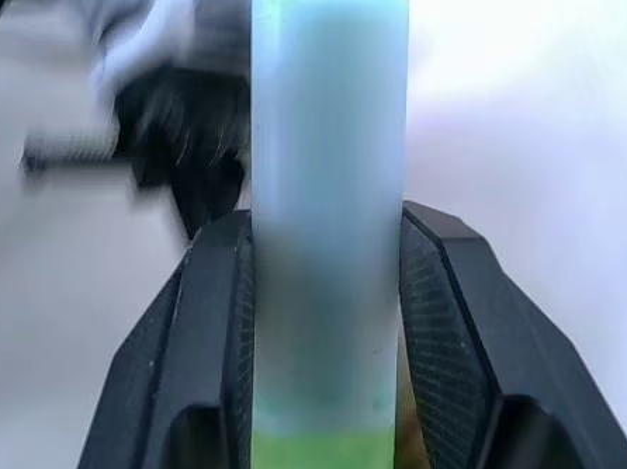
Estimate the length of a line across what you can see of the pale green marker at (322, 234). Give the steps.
Physical size ≈ 2.3 cm
Edges: (254, 234), (396, 234)
Size in the image = 396 − 254 = 142 px
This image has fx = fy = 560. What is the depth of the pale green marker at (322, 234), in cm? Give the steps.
Depth = focal length × physical size ÷ size in the image = 560 × 2.3 ÷ 142 = 9.1 cm
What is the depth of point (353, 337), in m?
0.090
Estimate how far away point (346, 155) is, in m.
0.085
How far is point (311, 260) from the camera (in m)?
0.087
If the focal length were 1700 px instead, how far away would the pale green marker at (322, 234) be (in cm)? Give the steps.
Depth = focal length × physical size ÷ size in the image = 1700 × 2.3 ÷ 142 = 27.5 cm
